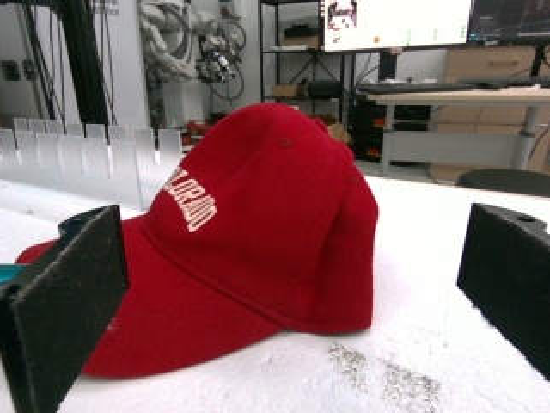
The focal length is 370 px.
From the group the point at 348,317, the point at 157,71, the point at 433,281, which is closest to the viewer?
the point at 348,317

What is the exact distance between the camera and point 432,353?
0.604ft

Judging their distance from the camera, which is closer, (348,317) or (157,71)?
(348,317)

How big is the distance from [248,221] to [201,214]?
2.9 cm

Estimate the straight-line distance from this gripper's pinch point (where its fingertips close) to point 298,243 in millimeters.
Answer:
84

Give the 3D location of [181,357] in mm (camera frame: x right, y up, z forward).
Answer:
(-44, -71, 174)

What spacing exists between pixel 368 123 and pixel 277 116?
9.315ft

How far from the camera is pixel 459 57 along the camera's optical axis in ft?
7.389

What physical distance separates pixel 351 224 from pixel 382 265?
79 millimetres

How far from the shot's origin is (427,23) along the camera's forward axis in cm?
158.1

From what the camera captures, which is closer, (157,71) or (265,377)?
(265,377)

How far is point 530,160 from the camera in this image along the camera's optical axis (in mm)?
1998

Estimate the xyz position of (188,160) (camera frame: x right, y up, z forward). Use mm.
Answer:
(-59, 31, 252)

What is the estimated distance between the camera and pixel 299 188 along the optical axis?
201 mm

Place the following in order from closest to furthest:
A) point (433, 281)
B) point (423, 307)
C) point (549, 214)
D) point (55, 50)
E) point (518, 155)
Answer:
point (423, 307), point (433, 281), point (549, 214), point (55, 50), point (518, 155)

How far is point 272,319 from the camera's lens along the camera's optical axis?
0.194m

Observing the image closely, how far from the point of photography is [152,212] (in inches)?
9.04

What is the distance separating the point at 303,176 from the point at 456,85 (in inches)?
60.54

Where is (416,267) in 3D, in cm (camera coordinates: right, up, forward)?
(9.5, -4.1, 25.7)

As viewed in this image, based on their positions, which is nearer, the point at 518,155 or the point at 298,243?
the point at 298,243

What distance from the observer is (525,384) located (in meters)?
0.168

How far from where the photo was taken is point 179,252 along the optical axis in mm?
205

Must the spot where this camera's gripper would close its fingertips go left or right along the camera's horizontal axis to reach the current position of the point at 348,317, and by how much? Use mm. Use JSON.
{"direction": "right", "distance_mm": 35}

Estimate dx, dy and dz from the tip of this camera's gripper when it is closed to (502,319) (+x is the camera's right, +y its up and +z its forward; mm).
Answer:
(50, -19, -24)

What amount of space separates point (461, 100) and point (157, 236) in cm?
140.2

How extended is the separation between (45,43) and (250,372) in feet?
5.213

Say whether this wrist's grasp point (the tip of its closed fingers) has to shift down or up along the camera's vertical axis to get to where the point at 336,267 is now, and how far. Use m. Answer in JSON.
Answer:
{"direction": "down", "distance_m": 0.025}
